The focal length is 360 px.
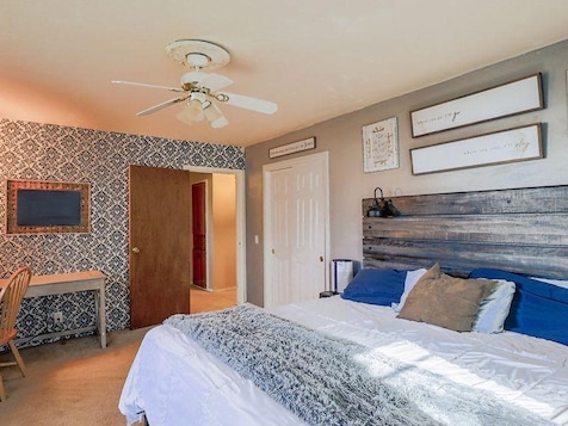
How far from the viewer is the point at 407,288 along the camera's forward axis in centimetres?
278

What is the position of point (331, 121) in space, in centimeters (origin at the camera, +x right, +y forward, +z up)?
(50, 379, 98)

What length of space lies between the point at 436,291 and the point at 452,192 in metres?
0.85

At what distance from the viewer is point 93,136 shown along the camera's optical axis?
4.04m

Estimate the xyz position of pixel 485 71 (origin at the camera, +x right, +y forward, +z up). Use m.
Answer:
(1.43, 2.57, 1.01)

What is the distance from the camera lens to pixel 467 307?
2180 millimetres

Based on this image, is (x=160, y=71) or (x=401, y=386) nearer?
(x=401, y=386)

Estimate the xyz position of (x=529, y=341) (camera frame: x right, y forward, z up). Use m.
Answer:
(1.33, 1.97, -0.70)

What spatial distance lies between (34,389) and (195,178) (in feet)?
15.0

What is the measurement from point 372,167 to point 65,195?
328 centimetres

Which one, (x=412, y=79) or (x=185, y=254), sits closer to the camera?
(x=412, y=79)

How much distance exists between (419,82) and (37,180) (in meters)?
3.83

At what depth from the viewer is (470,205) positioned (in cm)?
265

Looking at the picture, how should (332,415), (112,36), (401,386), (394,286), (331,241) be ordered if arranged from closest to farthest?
(332,415), (401,386), (112,36), (394,286), (331,241)

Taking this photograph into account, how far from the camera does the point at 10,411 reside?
97.3 inches

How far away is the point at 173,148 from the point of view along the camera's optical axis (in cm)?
460

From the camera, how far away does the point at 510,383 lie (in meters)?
1.49

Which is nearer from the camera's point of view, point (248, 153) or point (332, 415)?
point (332, 415)

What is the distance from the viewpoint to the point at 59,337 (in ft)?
12.5

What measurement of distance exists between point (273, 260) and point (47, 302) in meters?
2.57

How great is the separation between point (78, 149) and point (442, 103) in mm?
3717

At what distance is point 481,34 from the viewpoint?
2.11 meters

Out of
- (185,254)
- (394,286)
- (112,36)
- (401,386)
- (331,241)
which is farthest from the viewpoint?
(185,254)
